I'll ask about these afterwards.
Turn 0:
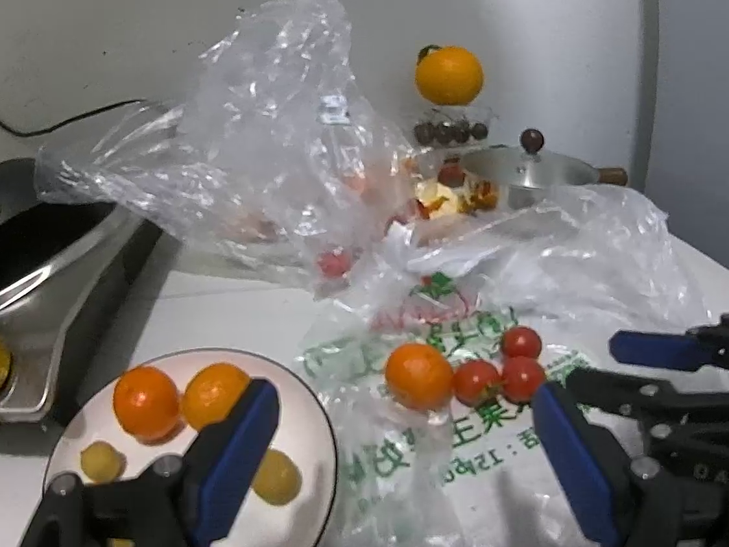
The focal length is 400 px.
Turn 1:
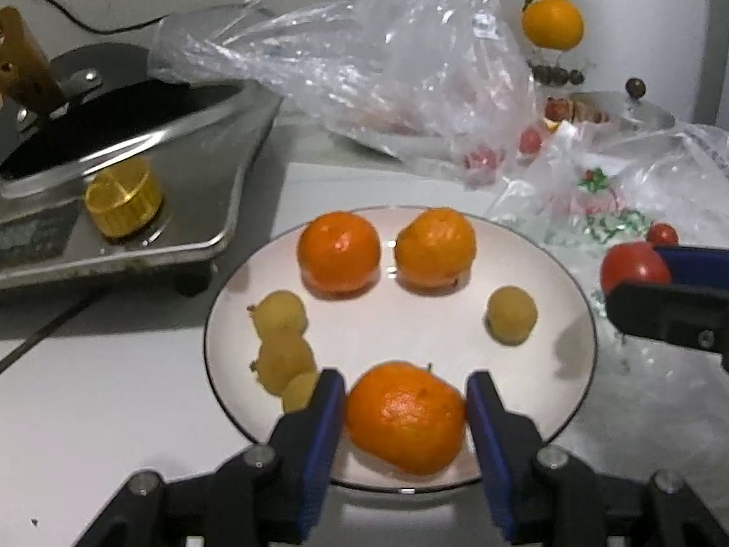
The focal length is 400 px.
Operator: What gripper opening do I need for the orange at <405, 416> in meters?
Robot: 0.039
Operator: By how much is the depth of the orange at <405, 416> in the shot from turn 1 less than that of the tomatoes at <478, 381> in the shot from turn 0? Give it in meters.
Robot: 0.112
